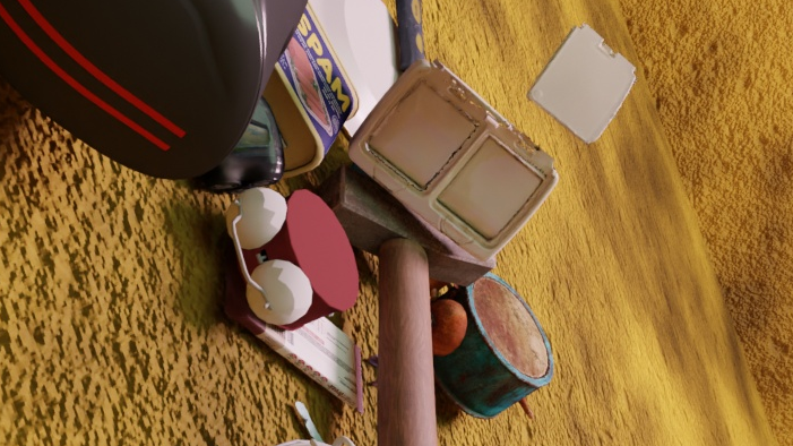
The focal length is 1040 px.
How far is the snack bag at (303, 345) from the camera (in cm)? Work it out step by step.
Edges: (225, 278), (364, 383)
True span ≈ 11.7 cm
Apparent span = sqrt((364 - 225)^2 + (383 - 278)^2) = 174 px
Depth = focal length * true span / apparent span = 1040 * 11.7 / 174 = 69.9 cm
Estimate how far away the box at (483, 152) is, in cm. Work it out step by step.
Edges: (585, 25), (419, 220)
True span ≈ 18.3 cm
Apparent span = sqrt((585 - 419)^2 + (220 - 25)^2) = 256 px
Depth = focal length * true span / apparent span = 1040 * 18.3 / 256 = 74.3 cm
